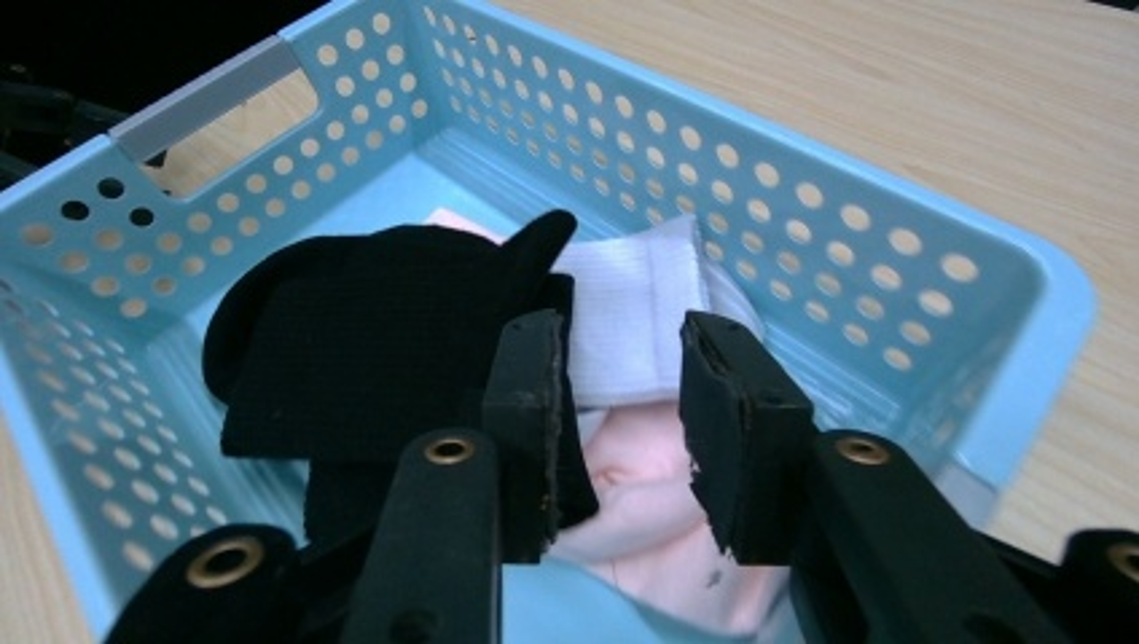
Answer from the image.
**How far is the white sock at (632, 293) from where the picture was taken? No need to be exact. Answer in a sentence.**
That's 0.22 meters.

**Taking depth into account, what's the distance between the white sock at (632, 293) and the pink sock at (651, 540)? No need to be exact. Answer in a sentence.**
My estimate is 0.09 meters.

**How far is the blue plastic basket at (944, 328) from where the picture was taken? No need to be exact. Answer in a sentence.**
It's 0.17 meters away.

